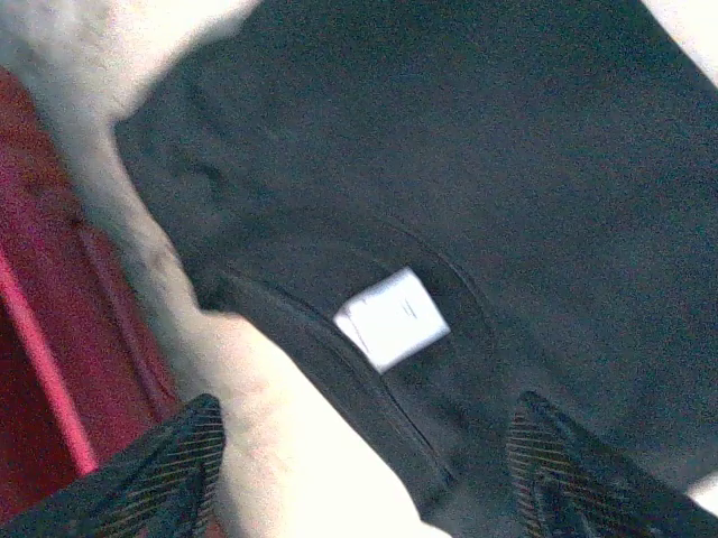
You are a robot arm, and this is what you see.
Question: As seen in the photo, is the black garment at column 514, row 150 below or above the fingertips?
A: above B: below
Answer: A: above

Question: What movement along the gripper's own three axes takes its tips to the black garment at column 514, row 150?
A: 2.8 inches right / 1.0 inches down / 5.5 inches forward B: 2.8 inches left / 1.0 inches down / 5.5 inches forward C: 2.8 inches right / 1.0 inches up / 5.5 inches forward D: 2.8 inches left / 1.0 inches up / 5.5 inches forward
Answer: C: 2.8 inches right / 1.0 inches up / 5.5 inches forward

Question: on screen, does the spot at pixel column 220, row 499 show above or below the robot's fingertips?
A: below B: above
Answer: A: below

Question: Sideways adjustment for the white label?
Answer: 0.5 inches right.

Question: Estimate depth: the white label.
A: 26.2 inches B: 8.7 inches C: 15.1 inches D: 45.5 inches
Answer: B: 8.7 inches

